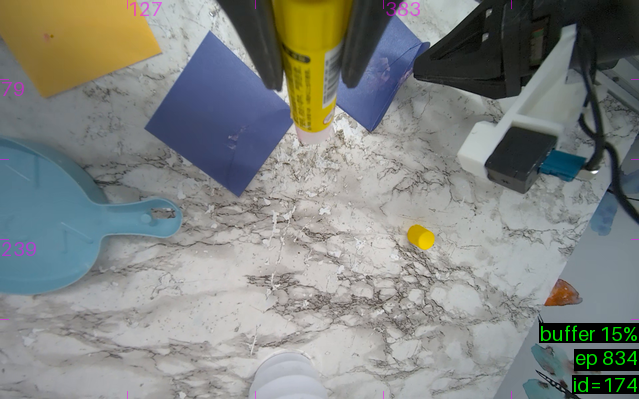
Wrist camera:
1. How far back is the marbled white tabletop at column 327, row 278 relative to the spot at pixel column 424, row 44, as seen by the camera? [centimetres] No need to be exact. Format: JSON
{"value_cm": 6}
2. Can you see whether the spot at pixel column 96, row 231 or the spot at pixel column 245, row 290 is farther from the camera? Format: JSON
{"value": "spot at pixel column 245, row 290"}
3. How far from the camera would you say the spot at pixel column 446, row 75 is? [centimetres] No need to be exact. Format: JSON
{"value_cm": 20}
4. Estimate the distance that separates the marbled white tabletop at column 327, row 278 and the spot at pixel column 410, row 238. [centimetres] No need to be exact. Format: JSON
{"value_cm": 13}
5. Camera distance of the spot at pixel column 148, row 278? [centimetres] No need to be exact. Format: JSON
{"value_cm": 26}
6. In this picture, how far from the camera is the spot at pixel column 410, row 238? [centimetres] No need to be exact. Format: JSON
{"value_cm": 32}
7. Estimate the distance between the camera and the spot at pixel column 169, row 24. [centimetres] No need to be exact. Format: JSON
{"value_cm": 21}
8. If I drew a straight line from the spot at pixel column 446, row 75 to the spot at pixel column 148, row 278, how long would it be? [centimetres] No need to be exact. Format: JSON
{"value_cm": 37}
